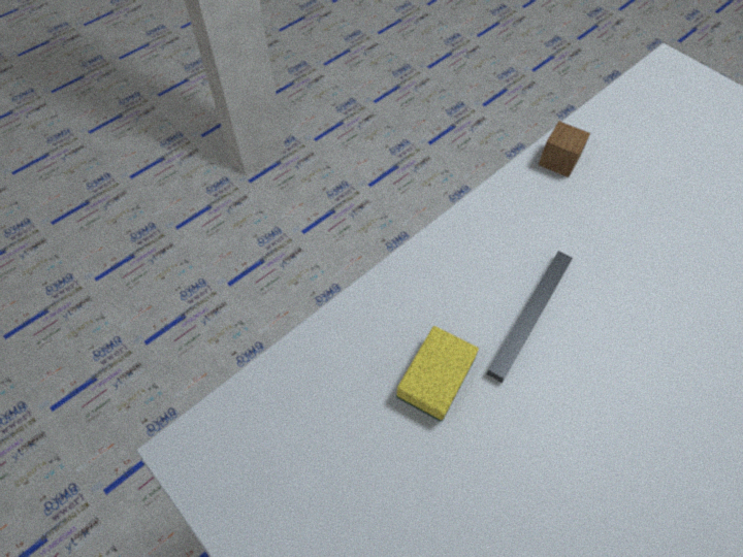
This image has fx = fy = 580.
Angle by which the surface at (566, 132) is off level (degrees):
0 deg
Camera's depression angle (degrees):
59 deg
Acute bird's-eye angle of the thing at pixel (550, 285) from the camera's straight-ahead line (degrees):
33 deg
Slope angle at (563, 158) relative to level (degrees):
90 deg
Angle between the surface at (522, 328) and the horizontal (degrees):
0 deg
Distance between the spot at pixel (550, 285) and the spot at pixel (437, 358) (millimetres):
204 mm
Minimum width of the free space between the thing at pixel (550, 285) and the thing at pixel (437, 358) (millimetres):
21 mm
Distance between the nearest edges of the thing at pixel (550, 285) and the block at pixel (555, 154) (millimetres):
158 mm
